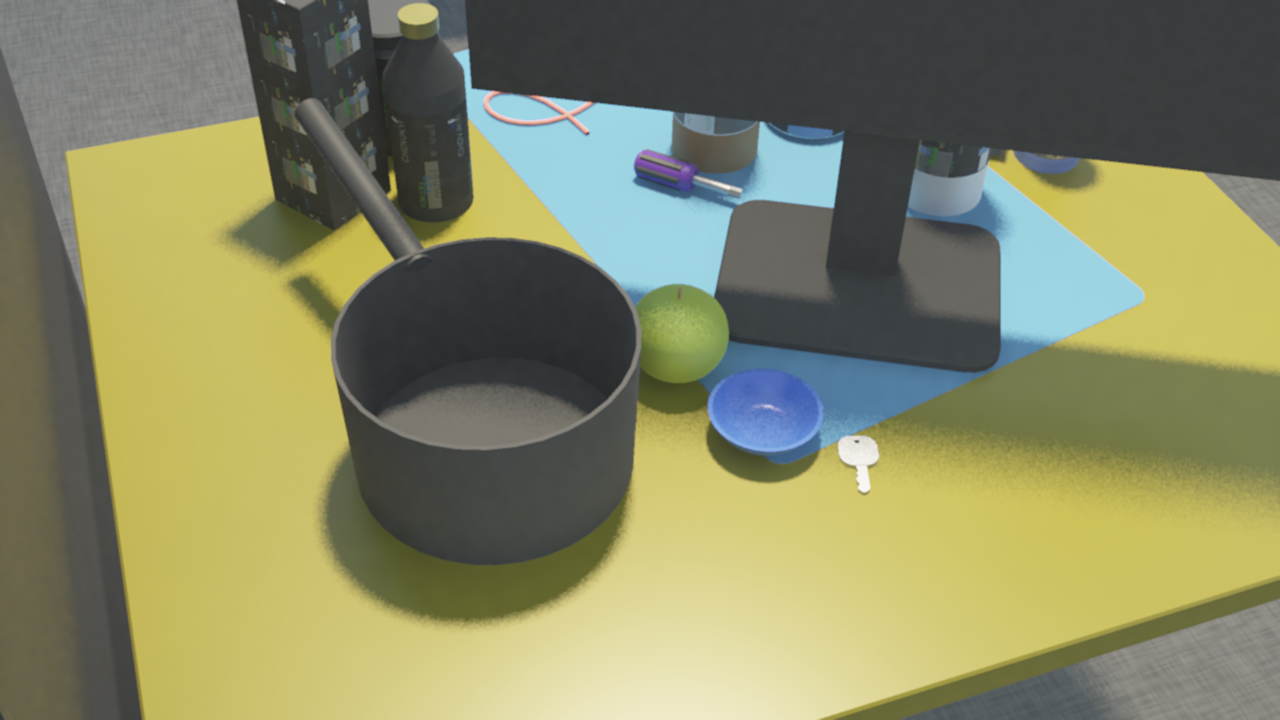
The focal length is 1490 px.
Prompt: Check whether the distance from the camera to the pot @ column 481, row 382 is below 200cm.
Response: Yes

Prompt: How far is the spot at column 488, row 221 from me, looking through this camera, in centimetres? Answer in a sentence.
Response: It's roughly 122.7cm from the lens.

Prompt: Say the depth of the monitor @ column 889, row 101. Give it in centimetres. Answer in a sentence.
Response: I'd estimate 105.0cm.

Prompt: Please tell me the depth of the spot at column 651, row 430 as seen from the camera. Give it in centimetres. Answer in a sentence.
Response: It's 106.1cm away.

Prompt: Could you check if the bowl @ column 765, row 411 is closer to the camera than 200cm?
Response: Yes

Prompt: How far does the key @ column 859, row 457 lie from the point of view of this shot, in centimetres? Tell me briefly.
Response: 104.2cm from the camera.

